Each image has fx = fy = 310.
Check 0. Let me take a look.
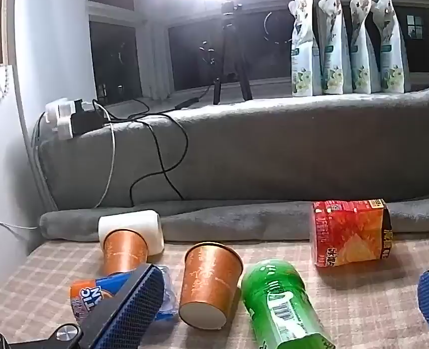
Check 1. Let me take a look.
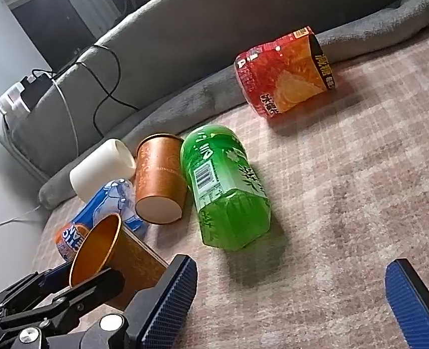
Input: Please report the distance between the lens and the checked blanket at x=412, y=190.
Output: 18.9 cm
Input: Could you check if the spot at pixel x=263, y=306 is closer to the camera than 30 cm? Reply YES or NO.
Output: YES
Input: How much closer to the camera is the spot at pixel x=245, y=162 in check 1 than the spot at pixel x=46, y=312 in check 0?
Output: 10.5 cm
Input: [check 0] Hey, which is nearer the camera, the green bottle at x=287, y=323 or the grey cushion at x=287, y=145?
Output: the green bottle
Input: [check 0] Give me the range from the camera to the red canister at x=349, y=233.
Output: 32.8 cm
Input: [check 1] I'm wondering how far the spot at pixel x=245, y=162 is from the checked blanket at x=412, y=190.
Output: 14.2 cm
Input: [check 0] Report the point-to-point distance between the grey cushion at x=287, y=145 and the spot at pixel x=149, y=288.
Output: 39.1 cm
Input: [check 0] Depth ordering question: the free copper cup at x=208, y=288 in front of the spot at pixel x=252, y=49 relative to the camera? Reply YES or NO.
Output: YES
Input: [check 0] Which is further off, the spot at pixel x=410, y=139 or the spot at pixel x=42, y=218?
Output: the spot at pixel x=42, y=218
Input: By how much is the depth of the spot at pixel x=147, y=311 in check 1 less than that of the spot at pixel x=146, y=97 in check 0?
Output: 119.7 cm
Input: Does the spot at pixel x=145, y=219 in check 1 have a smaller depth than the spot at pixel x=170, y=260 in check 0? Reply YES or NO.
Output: YES
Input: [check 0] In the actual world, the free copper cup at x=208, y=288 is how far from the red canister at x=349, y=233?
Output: 17.2 cm
